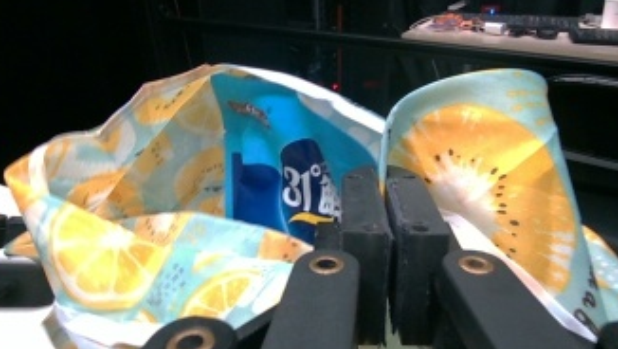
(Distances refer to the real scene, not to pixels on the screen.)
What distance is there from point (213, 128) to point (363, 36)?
94.6 cm

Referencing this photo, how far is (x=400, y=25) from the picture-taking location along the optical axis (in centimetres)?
174.4

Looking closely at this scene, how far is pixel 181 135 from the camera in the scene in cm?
23.6

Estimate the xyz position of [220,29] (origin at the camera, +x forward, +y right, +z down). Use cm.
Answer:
(134.6, -28.0, -46.6)

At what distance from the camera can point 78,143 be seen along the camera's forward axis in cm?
20.5

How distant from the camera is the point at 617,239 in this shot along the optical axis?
80.7 centimetres

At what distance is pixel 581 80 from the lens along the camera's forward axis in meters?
0.675

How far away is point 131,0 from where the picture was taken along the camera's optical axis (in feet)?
4.553

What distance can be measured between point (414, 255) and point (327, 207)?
13.4 cm

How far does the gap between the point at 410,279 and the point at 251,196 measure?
18.4 cm

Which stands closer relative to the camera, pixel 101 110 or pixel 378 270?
pixel 378 270

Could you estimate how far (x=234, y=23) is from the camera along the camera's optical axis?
131.7cm

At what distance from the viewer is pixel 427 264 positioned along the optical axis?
78 millimetres

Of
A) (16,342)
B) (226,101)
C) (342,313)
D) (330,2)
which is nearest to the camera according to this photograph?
(342,313)

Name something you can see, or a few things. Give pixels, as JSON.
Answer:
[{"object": "cloth", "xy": [471, 165]}]

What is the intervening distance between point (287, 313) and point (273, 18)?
1561mm

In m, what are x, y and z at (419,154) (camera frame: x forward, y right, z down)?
(0.130, 0.036, -0.006)

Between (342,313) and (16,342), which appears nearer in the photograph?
(342,313)
